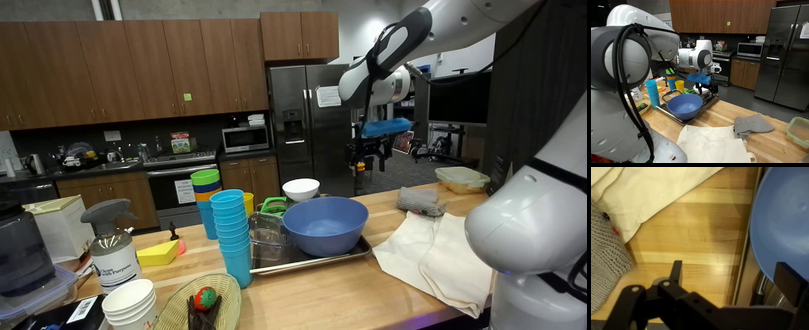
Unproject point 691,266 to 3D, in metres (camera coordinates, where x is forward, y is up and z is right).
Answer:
(0.389, -0.042, -0.019)

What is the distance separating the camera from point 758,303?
0.41m

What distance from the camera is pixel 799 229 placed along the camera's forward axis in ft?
1.14

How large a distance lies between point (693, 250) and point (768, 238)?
0.517ft

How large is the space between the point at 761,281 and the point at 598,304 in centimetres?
39.7

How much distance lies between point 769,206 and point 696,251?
0.17 metres

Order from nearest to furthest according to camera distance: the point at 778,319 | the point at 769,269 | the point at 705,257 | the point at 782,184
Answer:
the point at 778,319 → the point at 769,269 → the point at 782,184 → the point at 705,257

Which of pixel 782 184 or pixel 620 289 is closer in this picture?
pixel 782 184

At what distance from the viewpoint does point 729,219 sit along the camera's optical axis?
345mm

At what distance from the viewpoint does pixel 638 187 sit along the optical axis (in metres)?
0.32

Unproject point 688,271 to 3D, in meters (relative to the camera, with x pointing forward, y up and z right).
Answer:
(0.394, -0.055, -0.026)

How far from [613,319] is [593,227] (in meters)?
0.29

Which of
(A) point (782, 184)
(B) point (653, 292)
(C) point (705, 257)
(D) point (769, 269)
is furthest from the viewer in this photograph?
(C) point (705, 257)

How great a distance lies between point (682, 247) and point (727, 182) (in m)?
0.16

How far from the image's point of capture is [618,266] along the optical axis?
34.3 cm

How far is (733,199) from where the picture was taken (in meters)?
0.33

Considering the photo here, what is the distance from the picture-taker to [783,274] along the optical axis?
0.15 m

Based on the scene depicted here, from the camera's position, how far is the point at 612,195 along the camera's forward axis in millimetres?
335

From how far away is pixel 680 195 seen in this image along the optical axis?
324 mm

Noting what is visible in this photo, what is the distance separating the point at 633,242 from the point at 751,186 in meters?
0.26

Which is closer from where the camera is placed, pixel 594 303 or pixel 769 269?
pixel 769 269

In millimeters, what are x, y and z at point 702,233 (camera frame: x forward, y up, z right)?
(357, 31, 5)

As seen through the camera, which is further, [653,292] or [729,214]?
[729,214]
